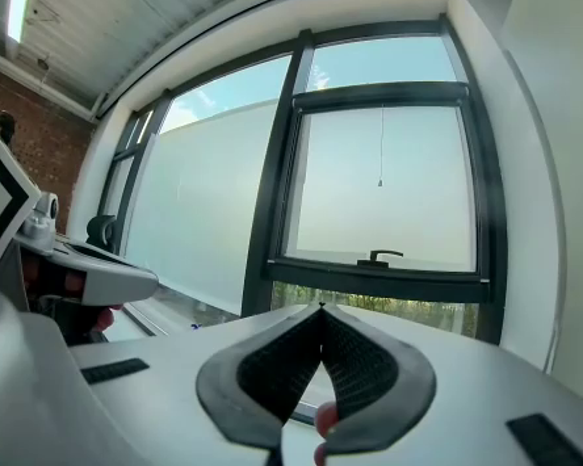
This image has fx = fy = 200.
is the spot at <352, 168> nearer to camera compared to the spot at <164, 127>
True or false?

True

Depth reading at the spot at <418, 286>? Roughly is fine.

Roughly 60 centimetres

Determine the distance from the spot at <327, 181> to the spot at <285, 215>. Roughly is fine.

Roughly 24 centimetres

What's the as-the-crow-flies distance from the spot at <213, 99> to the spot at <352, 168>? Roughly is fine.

Roughly 133 centimetres

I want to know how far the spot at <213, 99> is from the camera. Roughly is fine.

Roughly 136 centimetres

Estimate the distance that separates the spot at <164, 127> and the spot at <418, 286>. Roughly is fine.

Roughly 234 centimetres

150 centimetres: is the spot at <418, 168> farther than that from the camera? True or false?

False

